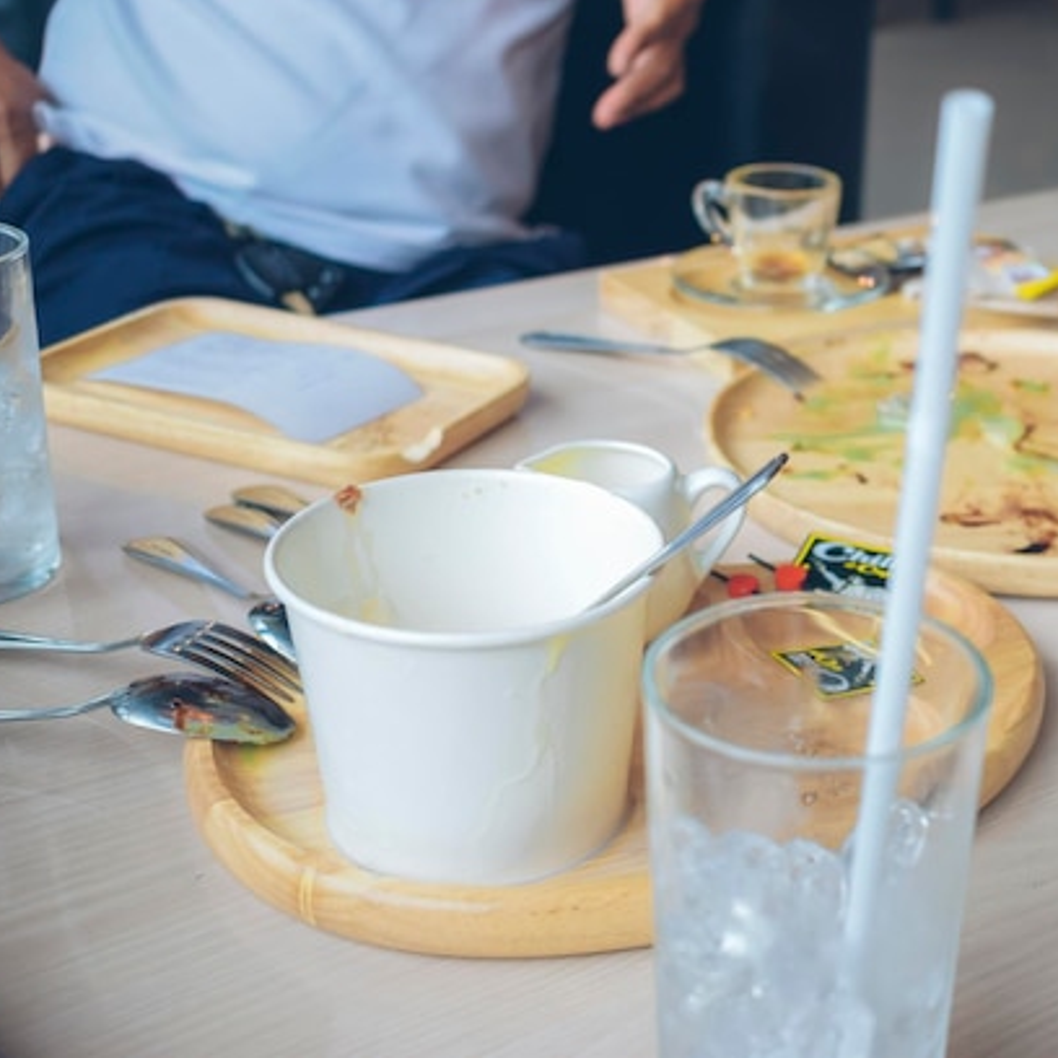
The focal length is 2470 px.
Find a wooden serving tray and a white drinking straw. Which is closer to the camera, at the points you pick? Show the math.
Wooden serving tray: at (543, 911), depth ≈ 68.7 cm
White drinking straw: at (921, 481), depth ≈ 55.6 cm
Depths: 55.6 < 68.7
Closer: white drinking straw
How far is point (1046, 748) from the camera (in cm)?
79.6
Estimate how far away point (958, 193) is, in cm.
52.3
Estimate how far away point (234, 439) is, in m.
0.979
